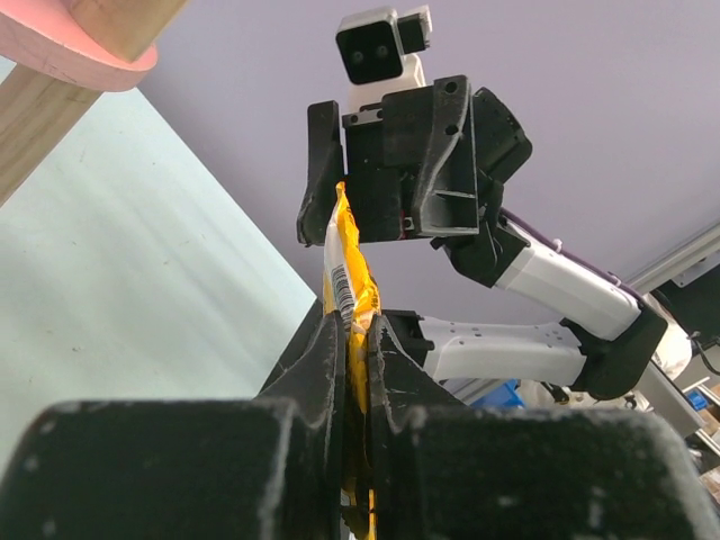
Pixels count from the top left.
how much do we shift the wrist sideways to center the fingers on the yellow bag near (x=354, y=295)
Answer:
0.1cm to the left.
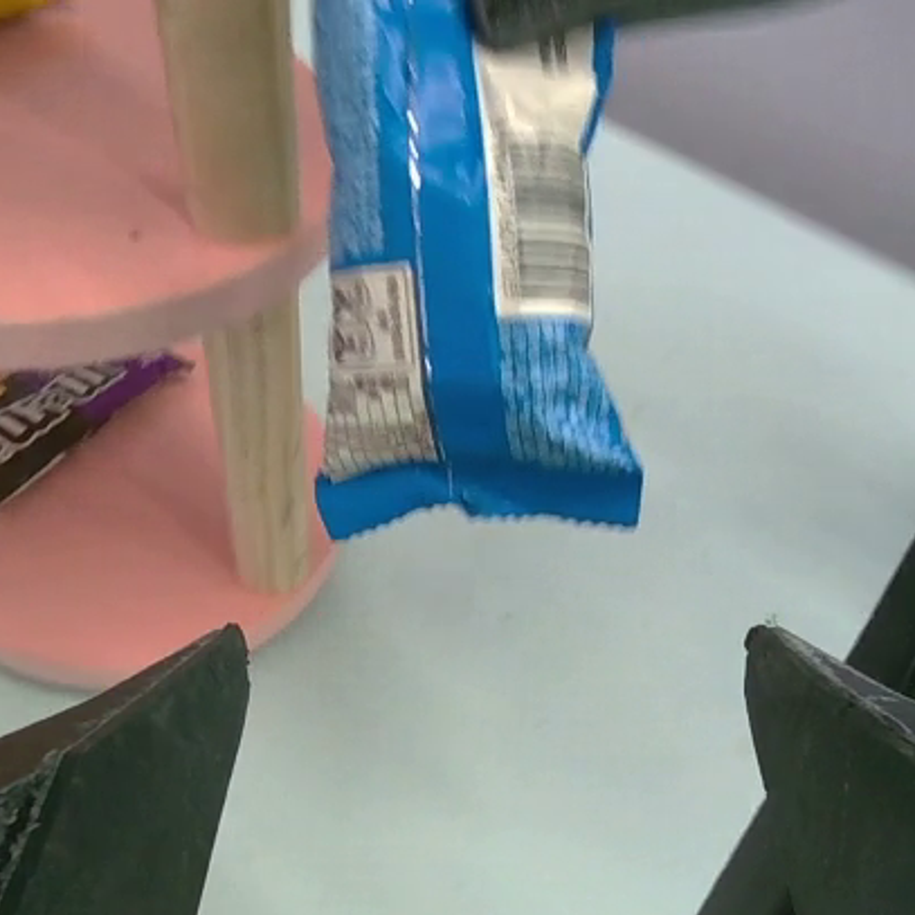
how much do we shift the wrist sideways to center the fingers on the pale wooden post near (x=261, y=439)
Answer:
7.8cm to the left.
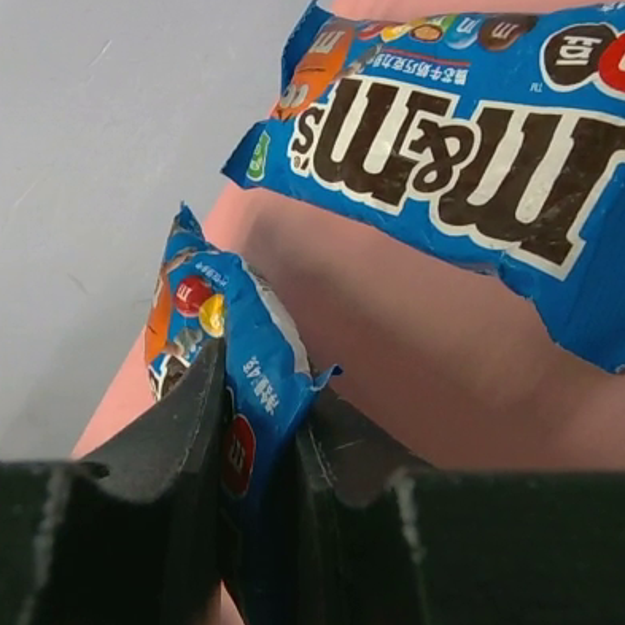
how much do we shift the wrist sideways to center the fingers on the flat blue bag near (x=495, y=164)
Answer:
4.4cm to the right.
